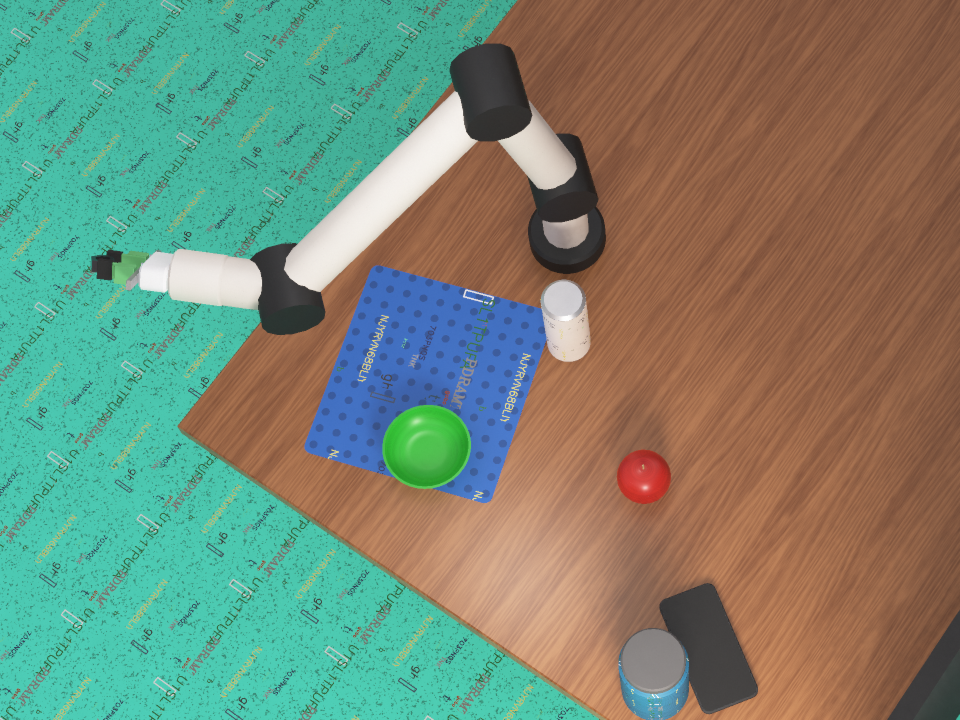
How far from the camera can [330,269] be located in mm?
2422

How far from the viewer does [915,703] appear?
2057 millimetres

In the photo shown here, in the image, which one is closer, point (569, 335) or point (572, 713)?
point (569, 335)

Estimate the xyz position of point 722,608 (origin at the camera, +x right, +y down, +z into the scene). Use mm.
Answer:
(280, 287, 2516)

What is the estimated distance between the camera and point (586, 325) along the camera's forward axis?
2.59m

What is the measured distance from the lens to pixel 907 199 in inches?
106.32

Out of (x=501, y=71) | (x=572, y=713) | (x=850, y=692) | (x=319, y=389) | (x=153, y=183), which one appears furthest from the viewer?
(x=153, y=183)

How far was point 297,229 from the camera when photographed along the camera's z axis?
3.51 m

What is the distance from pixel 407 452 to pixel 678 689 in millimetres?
464

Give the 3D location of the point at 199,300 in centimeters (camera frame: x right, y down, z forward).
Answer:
(-31.7, -6.7, 245.9)

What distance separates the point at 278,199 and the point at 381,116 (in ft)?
0.72

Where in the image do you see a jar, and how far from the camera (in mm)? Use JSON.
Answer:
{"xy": [654, 674], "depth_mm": 2364}

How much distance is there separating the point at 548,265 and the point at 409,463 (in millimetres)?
303

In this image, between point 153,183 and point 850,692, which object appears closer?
point 850,692

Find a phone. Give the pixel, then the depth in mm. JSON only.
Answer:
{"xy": [709, 648], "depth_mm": 2499}

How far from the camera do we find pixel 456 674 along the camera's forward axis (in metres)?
3.20

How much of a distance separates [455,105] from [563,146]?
0.20 meters

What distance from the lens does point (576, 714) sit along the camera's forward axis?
3.17 m

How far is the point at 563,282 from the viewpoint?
8.375 ft
